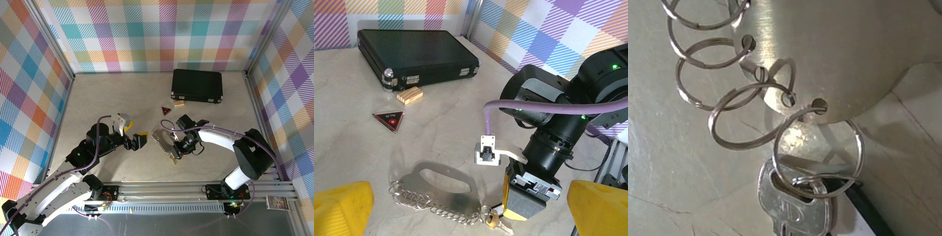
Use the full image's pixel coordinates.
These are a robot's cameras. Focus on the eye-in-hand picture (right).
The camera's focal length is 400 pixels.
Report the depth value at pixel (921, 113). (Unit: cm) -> 9.3 cm
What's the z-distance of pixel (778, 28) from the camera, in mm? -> 104 mm
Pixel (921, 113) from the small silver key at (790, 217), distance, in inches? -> 2.0 in
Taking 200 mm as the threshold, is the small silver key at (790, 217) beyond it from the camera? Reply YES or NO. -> NO
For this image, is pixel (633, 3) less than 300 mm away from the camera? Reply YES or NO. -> YES
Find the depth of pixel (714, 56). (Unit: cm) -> 11.5 cm
